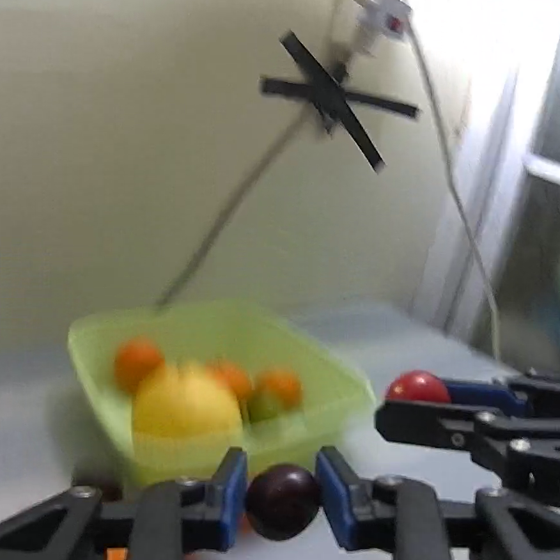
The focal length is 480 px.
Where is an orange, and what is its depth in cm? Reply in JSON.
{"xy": [137, 357], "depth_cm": 34.1}
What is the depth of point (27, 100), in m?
0.303
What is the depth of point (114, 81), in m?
0.339
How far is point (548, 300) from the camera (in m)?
0.616
